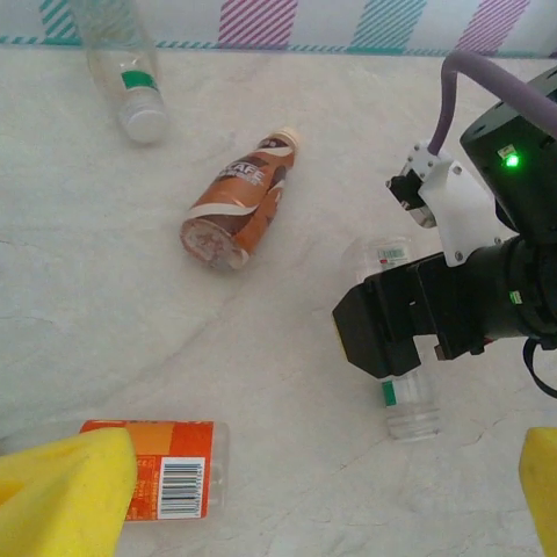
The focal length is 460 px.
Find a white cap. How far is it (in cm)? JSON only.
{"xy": [143, 118], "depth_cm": 39.0}
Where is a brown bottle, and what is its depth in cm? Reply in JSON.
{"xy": [229, 219], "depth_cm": 34.0}
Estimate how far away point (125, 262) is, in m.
0.366
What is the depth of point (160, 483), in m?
0.252
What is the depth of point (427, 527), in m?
0.343
